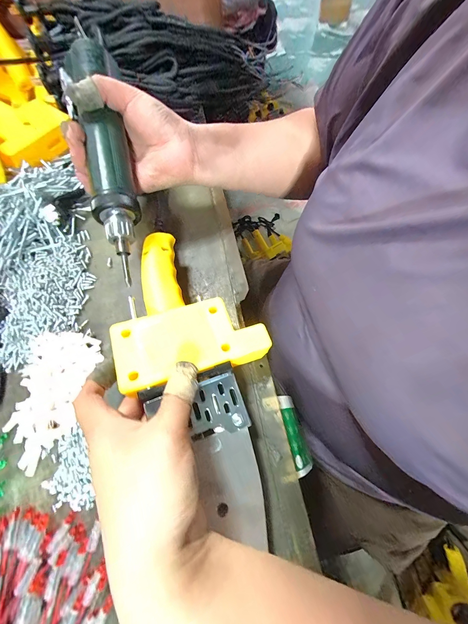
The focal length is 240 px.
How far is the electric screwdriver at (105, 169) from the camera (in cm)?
23.1
